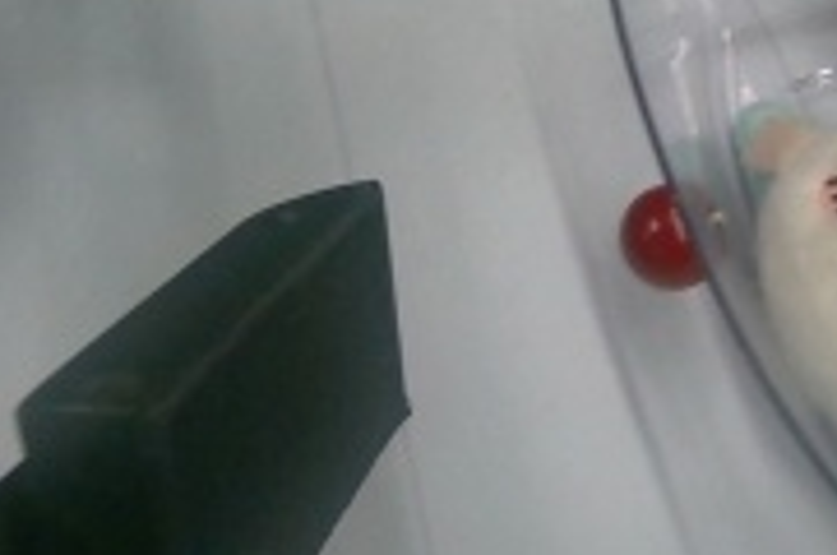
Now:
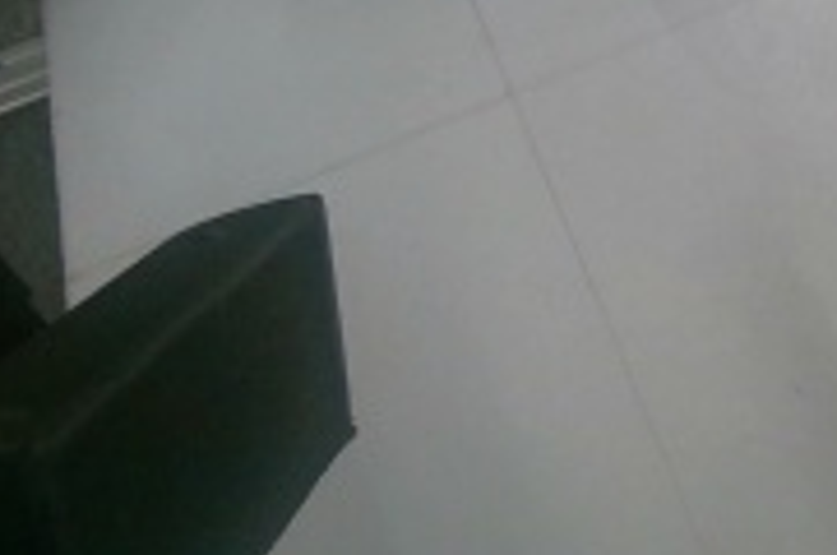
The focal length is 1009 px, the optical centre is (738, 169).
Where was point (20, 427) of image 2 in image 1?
on the gripper
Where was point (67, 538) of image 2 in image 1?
on the gripper
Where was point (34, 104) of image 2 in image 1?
out of view
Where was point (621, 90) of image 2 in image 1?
out of view
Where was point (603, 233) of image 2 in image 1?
out of view
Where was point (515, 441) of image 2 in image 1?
out of view
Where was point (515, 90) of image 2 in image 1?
out of view
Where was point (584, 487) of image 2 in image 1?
out of view
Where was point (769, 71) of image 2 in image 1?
out of view
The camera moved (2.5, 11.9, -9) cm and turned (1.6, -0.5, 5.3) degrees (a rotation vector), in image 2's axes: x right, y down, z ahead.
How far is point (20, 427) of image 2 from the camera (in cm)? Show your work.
In image 1: it moves with the camera, so can't triangulate
Depth ≈ 5.7 cm
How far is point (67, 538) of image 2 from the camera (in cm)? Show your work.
In image 1: it moves with the camera, so can't triangulate
Depth ≈ 5.6 cm
